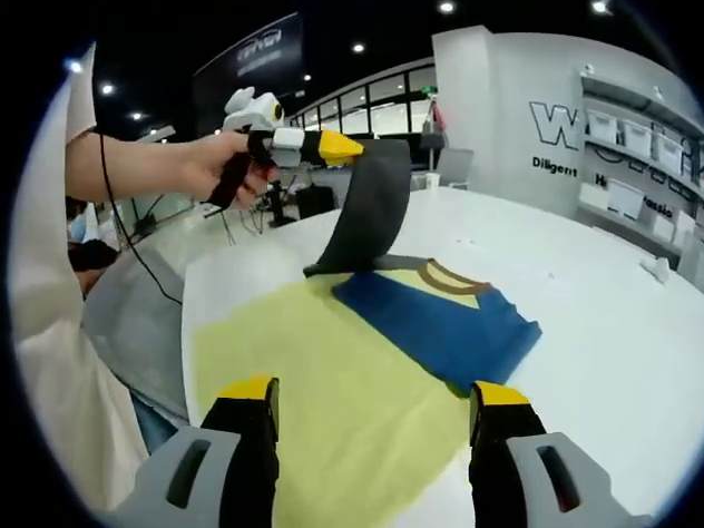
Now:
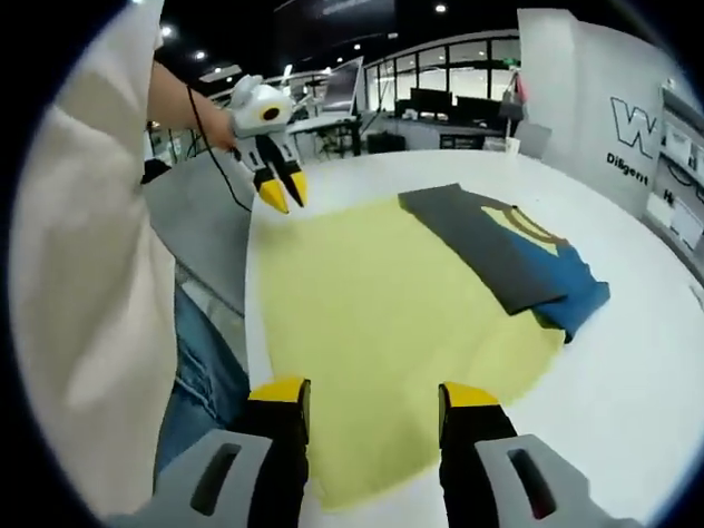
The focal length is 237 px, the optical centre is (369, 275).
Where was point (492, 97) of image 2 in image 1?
[413, 130]
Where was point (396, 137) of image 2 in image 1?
[323, 189]
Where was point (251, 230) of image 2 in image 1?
[182, 330]
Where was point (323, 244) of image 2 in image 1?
[244, 345]
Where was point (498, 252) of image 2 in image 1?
[411, 323]
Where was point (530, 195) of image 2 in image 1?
[451, 236]
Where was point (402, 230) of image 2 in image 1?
[315, 317]
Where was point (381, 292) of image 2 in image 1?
[297, 393]
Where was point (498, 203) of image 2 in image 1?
[413, 260]
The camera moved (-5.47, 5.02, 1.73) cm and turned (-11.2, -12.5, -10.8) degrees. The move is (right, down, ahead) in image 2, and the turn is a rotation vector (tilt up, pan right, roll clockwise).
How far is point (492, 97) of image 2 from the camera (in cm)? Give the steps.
Same point in image 1: (413, 130)
Lens distortion: too large to triangulate
Depth by eye ~ 253.7 cm
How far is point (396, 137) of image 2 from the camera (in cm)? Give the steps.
Same point in image 1: (323, 189)
Lens distortion: too large to triangulate
Depth by eye ~ 240.6 cm
